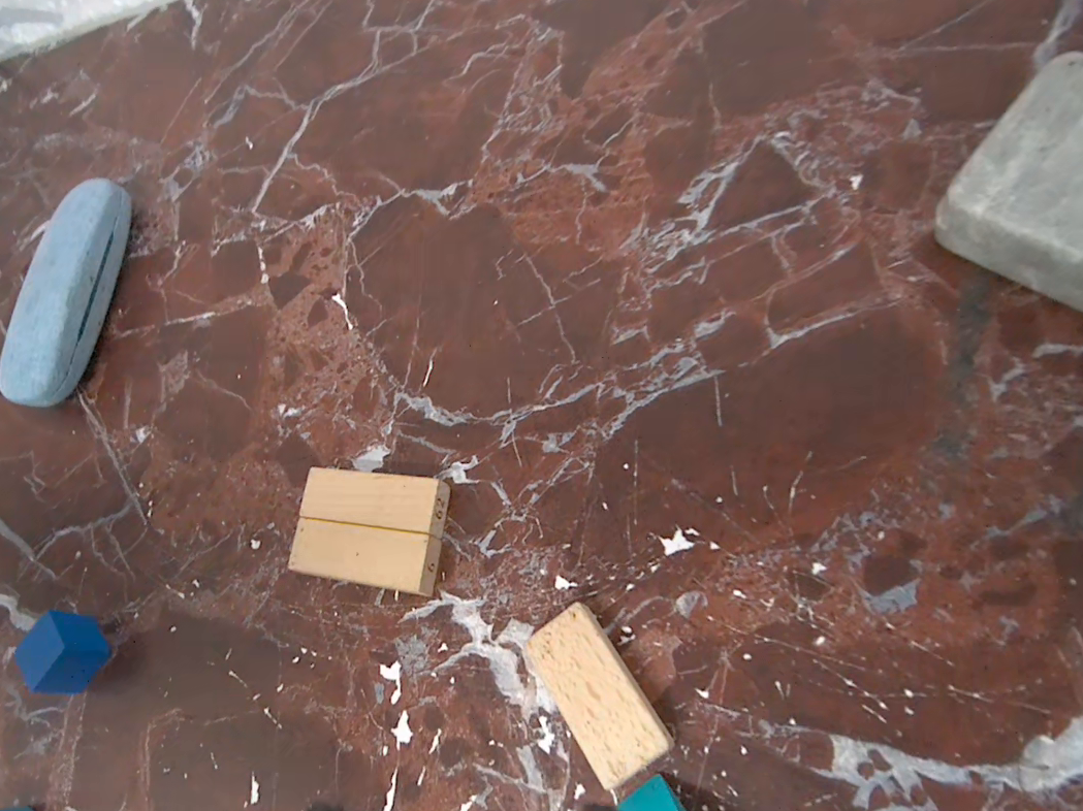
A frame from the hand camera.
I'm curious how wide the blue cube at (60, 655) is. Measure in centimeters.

4.2 cm

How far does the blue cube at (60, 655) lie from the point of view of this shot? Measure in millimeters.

Maybe 373 mm.

